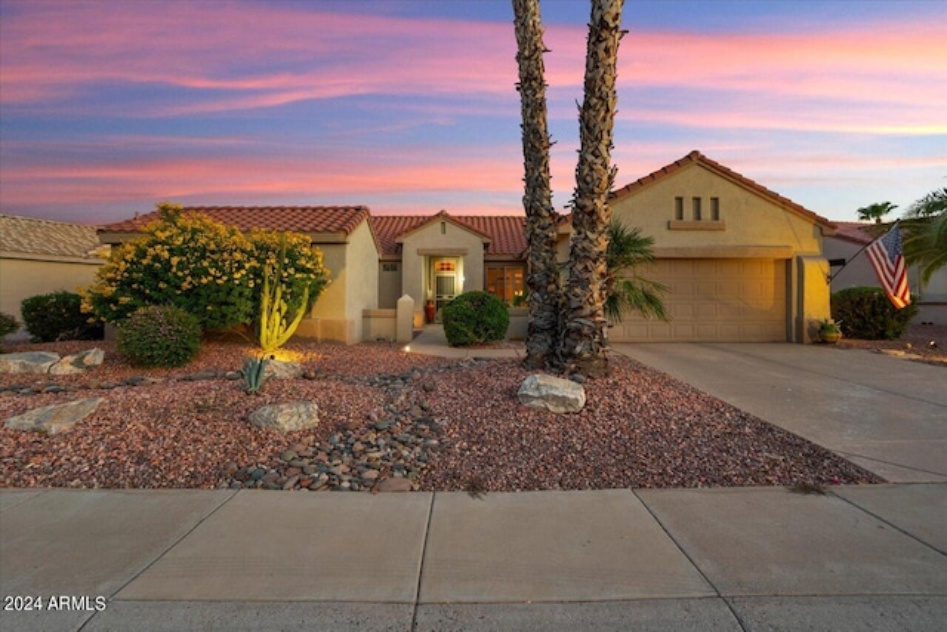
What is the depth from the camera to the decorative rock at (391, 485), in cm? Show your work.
Edge pixels: (375, 485), (412, 484)
True size across the line of sight ≈ 33.0 cm
Size in pixels = √((412 - 375)² + (485 - 484)²) = 37 px
Focal length ≈ 550 px
Distance from the camera = focal length · true size / size in pixels = 550 · 33.0 / 37 = 490.5 cm
